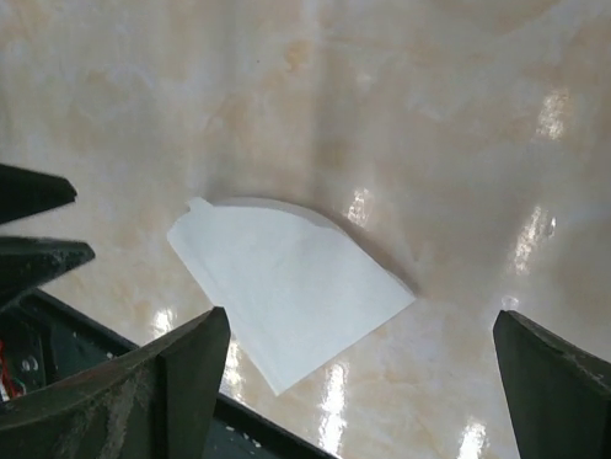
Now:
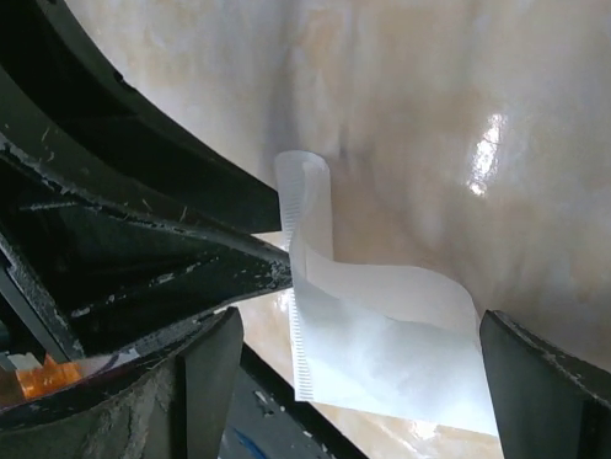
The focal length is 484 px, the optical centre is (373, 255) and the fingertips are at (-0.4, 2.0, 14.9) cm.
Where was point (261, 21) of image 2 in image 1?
[187, 99]
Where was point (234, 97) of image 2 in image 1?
[160, 154]
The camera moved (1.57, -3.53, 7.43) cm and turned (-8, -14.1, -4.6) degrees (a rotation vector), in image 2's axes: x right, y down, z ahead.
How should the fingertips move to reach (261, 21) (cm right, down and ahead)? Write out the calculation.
Same point in image 1: (187, 99)
Lens distortion: small
Without the rotation = (187, 99) rotated by (8, 14.1, 4.6) degrees = (323, 22)
Disparity in x = 323 - 261 = 62 px
Pixels from centre = 323 - 373 = -50 px
Depth = (focal length * move right - pixels from centre * move ahead) / disparity = (484 * 1.57 - (-50) * 7.43) / 62 = (759.88 - (-371.5)) / 62 = 1131.38 / 62 = 18.2 cm
Right of the camera = (x - centre x) * depth / focal length = (261 - 373) * 18.2 / 484 = -4.2 cm
Down from the camera = (y - centre y) * depth / focal length = (21 - 255) * 18.2 / 484 = -8.8 cm
Offset = (right, down, depth) - fingertips = (-4.2, -8.8, 18.2) - (-0.4, 2.0, 14.9) = (-3.8, -10.8, 3.3) cm
Would closing now pinch that exact spot? no
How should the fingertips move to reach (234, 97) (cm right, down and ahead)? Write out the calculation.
Same point in image 1: (160, 154)
Lens distortion: small
Without the rotation = (160, 154) rotated by (8, 14.1, 4.6) degrees = (296, 79)
Disparity in x = 296 - 234 = 62 px
Pixels from centre = 296 - 373 = -77 px
Depth = (focal length * move right - pixels from centre * move ahead) / disparity = (484 * 1.57 - (-77) * 7.43) / 62 = (759.88 - (-572.11)) / 62 = 1331.99 / 62 = 21.5 cm
Right of the camera = (x - centre x) * depth / focal length = (234 - 373) * 21.5 / 484 = -6.2 cm
Down from the camera = (y - centre y) * depth / focal length = (97 - 255) * 21.5 / 484 = -7.0 cm
Offset = (right, down, depth) - fingertips = (-6.2, -7.0, 21.5) - (-0.4, 2.0, 14.9) = (-5.8, -9.0, 6.6) cm
Would closing now pinch that exact spot? no
